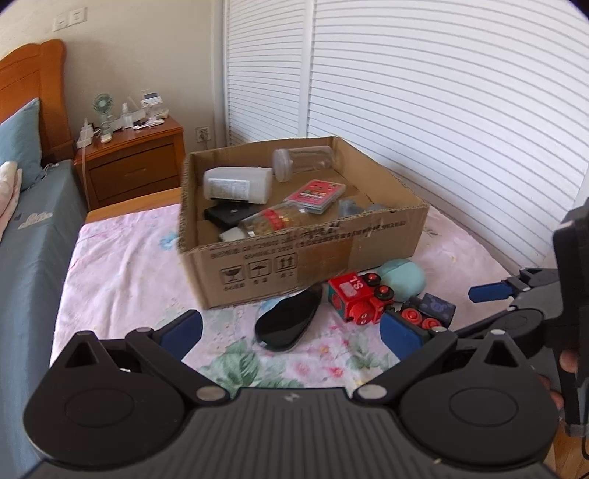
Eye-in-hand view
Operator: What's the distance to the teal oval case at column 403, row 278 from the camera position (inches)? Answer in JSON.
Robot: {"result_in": 10.3}
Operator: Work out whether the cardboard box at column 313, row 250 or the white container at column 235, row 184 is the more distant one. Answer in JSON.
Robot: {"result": "white container"}
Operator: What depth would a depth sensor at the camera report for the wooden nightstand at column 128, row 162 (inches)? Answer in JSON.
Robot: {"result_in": 35.9}
